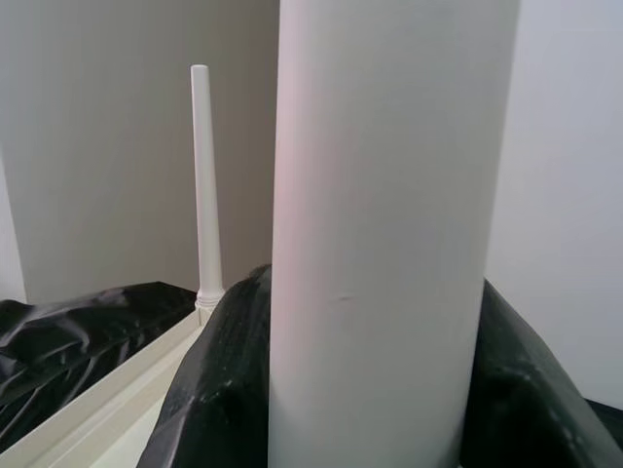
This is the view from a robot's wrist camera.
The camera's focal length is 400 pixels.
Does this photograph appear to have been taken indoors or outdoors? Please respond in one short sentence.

The photograph appears to have been taken indoors.

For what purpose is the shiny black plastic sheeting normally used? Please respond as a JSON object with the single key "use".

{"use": "covering or wrapping things"}

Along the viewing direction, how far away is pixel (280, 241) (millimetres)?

61 mm

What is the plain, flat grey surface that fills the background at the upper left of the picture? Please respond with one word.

Wall

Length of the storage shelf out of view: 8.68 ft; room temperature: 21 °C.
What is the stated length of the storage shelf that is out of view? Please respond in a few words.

8.68 ft

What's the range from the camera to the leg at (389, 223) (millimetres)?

55 mm

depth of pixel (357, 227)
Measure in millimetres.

55 mm

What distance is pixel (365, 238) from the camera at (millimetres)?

55 mm

